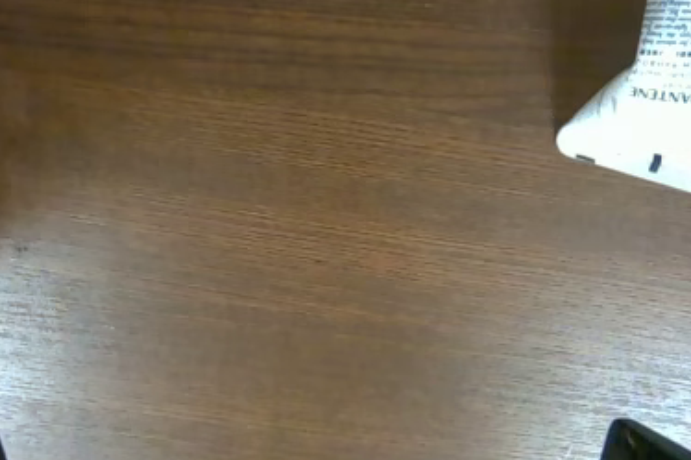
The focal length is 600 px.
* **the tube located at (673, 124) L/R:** right
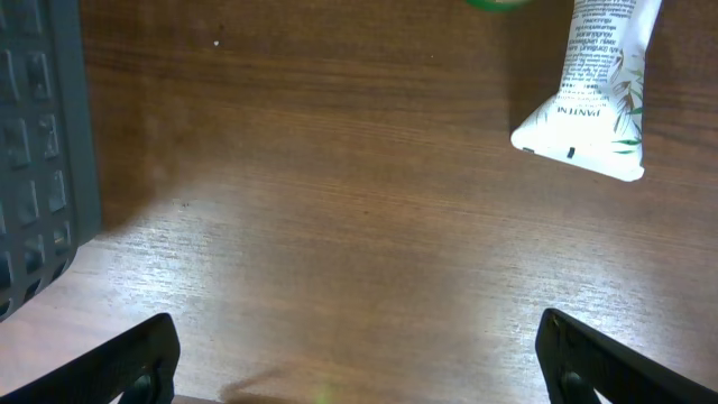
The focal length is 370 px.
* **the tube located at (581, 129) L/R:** right
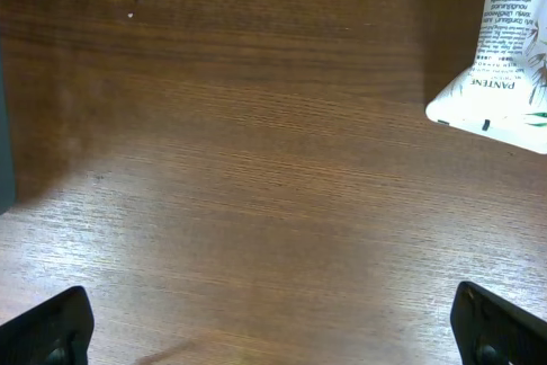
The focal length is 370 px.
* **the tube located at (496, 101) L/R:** right
